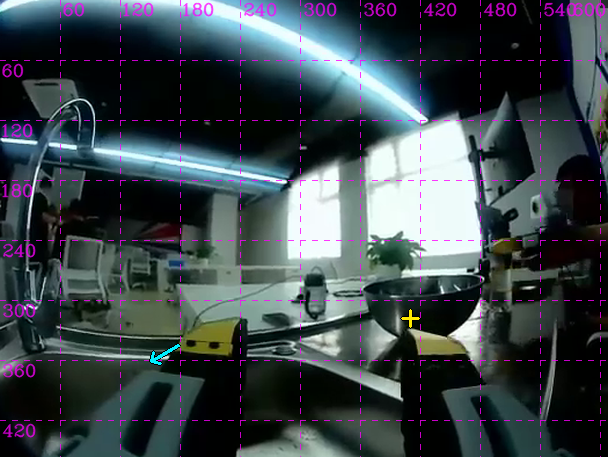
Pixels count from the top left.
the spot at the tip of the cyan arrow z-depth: 10.9 inches
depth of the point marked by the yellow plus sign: 11.6 inches
